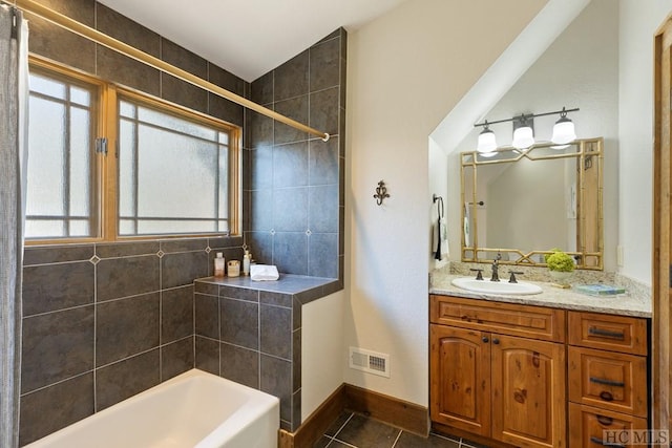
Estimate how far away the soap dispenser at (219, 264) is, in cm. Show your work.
Opposite edges: (219, 251), (219, 277)
True size ≈ 18.7 cm
Apparent size = 277 - 251 = 26 px
Focal length ≈ 300 px
Depth = focal length × true size / apparent size = 300 × 18.7 / 26 = 215.8 cm
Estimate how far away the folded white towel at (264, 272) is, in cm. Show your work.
Opposite edges: (249, 272), (279, 272)
True size ≈ 20.4 cm
Apparent size = 279 - 249 = 30 px
Depth = focal length × true size / apparent size = 300 × 20.4 / 30 = 204.0 cm
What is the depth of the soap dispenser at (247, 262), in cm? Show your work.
Opposite edges: (248, 248), (245, 276)
True size ≈ 21.2 cm
Apparent size = √((248 - 245)² + (276 - 248)²) = 28 px
Depth = focal length × true size / apparent size = 300 × 21.2 / 28 = 227.1 cm
